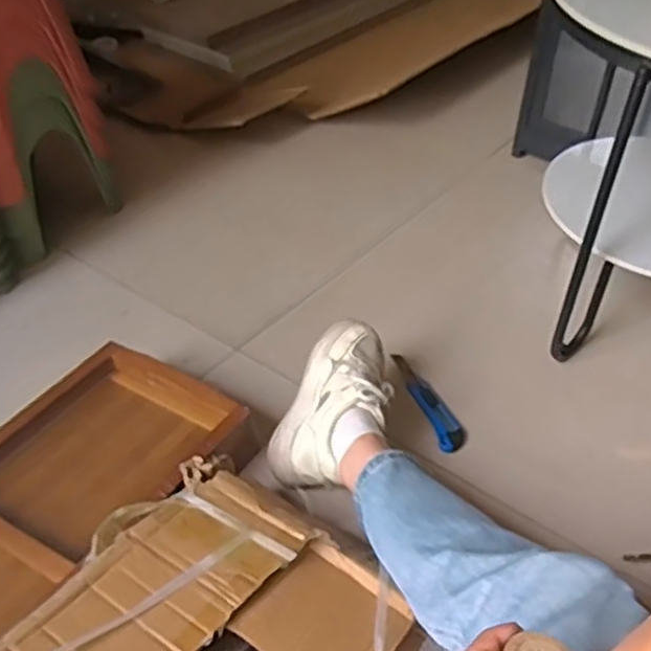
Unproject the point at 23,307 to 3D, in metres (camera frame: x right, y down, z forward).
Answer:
(-0.494, -0.025, 1.263)

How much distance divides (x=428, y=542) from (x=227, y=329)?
2.027ft

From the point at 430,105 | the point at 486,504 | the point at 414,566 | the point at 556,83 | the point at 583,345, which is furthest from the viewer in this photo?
the point at 430,105

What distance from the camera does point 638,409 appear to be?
1104 mm

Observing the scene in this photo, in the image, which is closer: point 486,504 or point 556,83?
point 486,504

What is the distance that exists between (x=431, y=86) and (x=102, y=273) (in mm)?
979

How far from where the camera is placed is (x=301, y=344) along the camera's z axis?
3.961ft

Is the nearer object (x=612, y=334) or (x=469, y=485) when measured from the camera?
(x=469, y=485)

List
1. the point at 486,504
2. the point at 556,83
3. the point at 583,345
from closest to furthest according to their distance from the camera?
the point at 486,504
the point at 583,345
the point at 556,83

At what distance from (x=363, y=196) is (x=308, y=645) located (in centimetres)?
103.8

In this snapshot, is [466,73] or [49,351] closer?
[49,351]

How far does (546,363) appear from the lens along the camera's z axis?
3.864 ft

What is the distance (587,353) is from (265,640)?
2.394ft

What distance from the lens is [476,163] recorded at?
164.0 cm

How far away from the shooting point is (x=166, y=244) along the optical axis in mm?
1417

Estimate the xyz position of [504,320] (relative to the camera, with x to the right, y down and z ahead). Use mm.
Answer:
(306, -5, 1273)

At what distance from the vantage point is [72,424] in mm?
982

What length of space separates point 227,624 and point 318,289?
736mm

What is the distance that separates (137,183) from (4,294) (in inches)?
15.84

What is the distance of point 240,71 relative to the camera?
184.6cm

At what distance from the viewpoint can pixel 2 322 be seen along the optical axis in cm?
123.3

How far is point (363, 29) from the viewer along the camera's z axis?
2053mm

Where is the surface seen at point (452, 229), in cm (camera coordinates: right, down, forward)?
(24.8, -18.1, 147.9)
